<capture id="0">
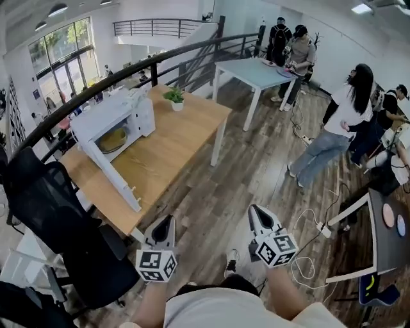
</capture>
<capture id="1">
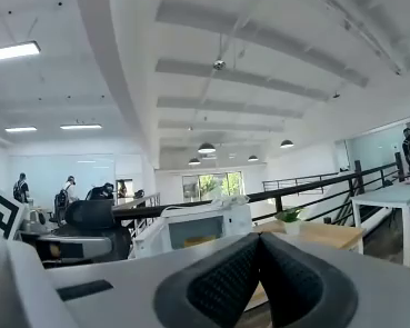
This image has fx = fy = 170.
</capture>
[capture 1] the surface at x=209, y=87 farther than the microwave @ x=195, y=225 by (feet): 11.1
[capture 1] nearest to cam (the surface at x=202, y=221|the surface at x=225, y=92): surface at x=202, y=221
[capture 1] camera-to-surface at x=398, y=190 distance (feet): 3.6
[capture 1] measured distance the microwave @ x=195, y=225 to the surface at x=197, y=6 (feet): 9.4
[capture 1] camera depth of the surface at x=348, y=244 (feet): 2.0
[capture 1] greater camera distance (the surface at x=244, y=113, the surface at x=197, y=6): surface at x=244, y=113
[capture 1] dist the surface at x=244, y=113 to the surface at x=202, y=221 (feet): 17.5
